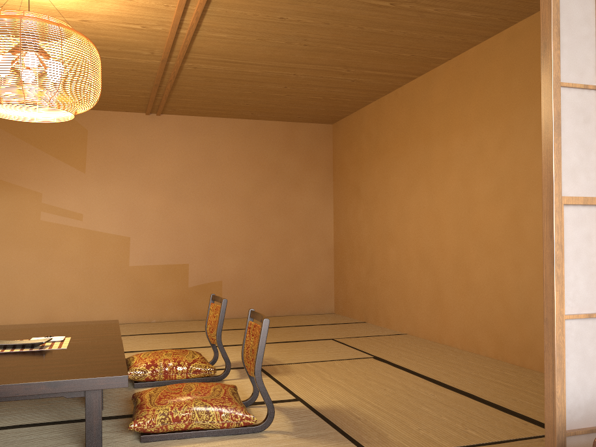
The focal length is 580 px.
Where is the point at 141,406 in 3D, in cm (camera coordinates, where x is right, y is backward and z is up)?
(-75, -271, -87)

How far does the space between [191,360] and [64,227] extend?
354cm

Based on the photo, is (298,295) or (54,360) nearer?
(54,360)

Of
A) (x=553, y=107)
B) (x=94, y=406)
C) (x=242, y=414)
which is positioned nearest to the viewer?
(x=553, y=107)

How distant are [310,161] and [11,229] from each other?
12.0 ft

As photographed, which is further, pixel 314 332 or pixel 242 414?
pixel 314 332

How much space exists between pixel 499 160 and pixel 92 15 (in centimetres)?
314

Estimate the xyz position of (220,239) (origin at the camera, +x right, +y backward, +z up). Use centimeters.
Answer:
(-96, -716, -20)

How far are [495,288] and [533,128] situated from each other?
123 cm

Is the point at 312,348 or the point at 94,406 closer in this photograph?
the point at 94,406

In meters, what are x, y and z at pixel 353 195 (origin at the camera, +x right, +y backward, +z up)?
(0.67, -7.05, 0.34)

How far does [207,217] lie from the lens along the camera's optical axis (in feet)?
23.4

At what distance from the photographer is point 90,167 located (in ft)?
22.0

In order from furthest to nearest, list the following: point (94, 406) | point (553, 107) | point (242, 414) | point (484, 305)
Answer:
1. point (484, 305)
2. point (242, 414)
3. point (94, 406)
4. point (553, 107)

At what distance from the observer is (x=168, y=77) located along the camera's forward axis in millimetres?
5500

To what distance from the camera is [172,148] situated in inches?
277

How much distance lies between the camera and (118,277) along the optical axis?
22.2 ft

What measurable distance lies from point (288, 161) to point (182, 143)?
4.48 feet

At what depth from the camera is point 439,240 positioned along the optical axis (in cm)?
521

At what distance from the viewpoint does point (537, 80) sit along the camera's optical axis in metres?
4.07

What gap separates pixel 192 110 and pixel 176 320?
2.52 meters

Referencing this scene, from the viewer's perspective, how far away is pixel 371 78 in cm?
563

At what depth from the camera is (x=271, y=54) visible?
4893 mm
